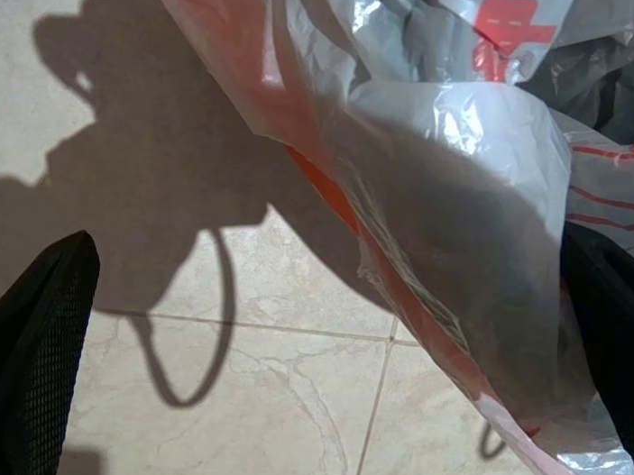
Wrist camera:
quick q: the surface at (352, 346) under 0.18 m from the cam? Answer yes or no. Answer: no
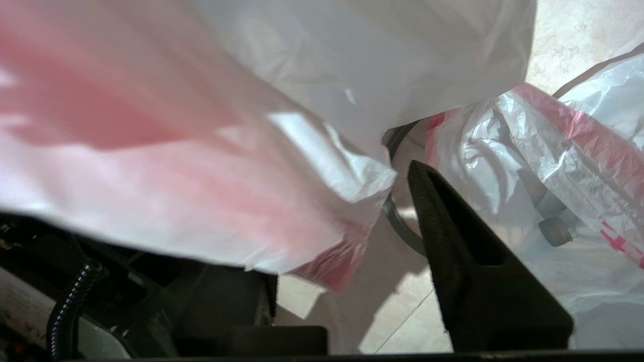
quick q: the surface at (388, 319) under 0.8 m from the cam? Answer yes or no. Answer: yes
